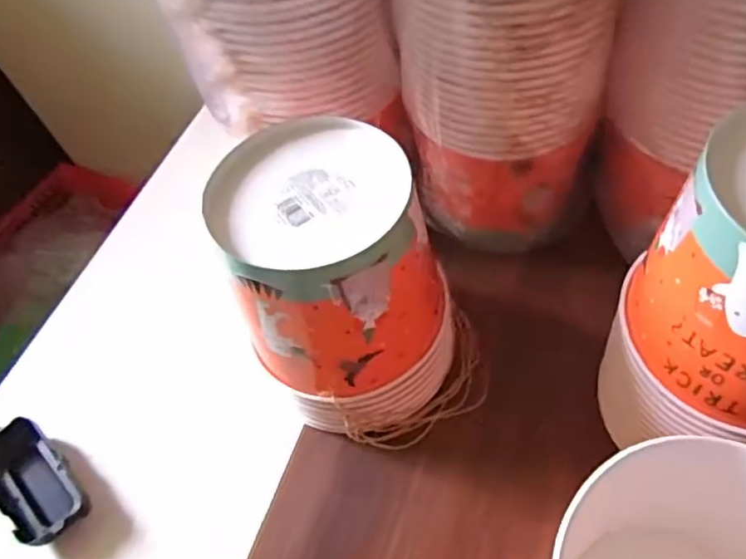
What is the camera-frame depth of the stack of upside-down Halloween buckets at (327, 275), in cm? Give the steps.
Edges: (283, 124), (385, 430)
Physical size across the view ≈ 24.1 cm
Size in the image = √((385 - 283)² + (430 - 124)²) = 323 px
Focal length ≈ 620 px
Distance from the camera = focal length × physical size / size in the image = 620 × 24.1 / 323 = 46.3 cm
